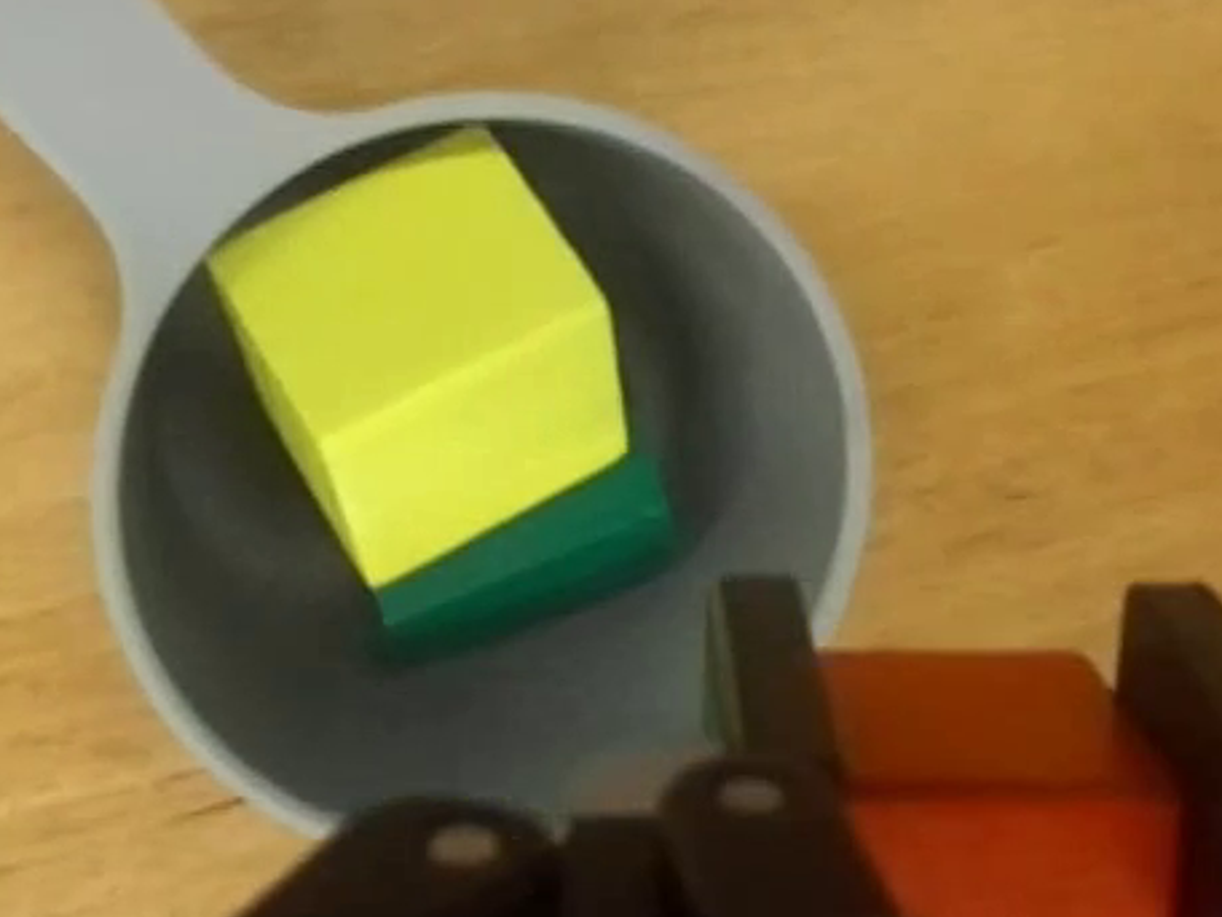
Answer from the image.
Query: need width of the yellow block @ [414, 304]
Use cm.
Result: 3.7
